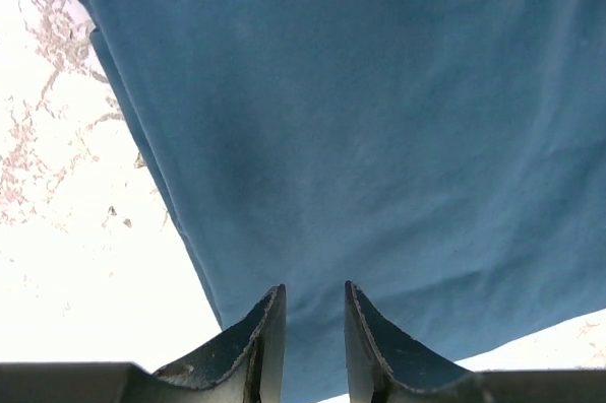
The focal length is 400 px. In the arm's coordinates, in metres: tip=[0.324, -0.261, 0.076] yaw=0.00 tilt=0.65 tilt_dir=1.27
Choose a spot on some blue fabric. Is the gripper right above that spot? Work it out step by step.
Blue fabric: at (430, 152)
Going straight down, the gripper lands at: (293, 259)
Error right in the image: about 0.062 m
Error up in the image: about 0.050 m
Image right, in the arm's axes = (cos(yaw), sin(yaw)) = (cos(0.00), sin(0.00)) = (1.000, 0.000)
Image up, in the arm's axes = (-sin(yaw), cos(yaw)) = (0.000, 1.000)
Move = error right * image right + error up * image up = 0.062 * (1.000, 0.000) + 0.050 * (0.000, 1.000) = (0.062, 0.050) m
Goal = tip + move = (0.324, -0.261) + (0.062, 0.050) = (0.386, -0.211) m
Distance to move = sqrt(0.062^2 + 0.050^2) = 0.080 m
Lined up (within 0.02 m)? 0.080 >= 0.02, so no
